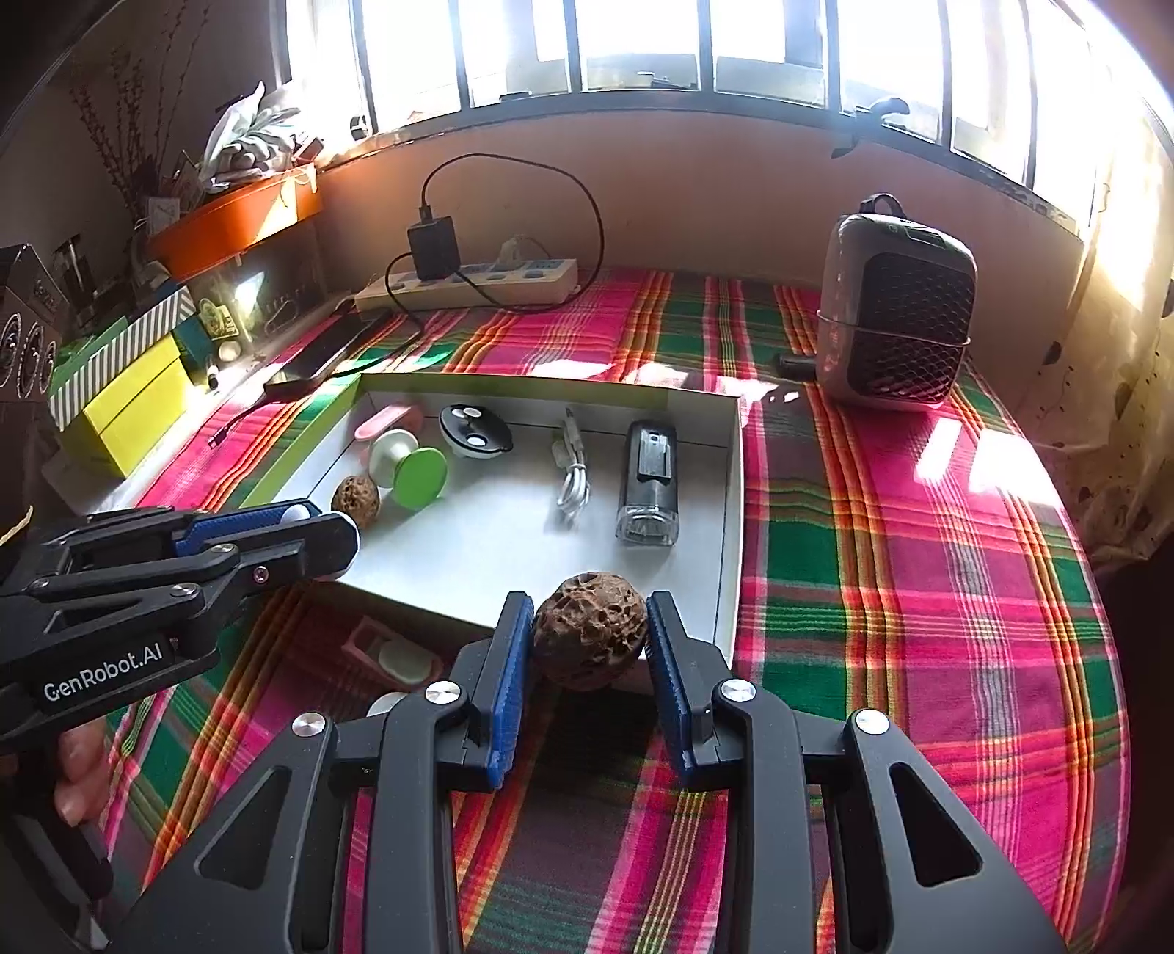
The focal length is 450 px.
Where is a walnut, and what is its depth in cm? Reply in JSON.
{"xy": [593, 624], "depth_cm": 10.1}
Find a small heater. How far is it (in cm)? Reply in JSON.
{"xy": [899, 282], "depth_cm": 19.8}
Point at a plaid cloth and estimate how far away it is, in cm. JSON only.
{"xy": [910, 591], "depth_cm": 17.2}
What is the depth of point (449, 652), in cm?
16.2
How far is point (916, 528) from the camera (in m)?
0.20
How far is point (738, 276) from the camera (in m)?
0.45
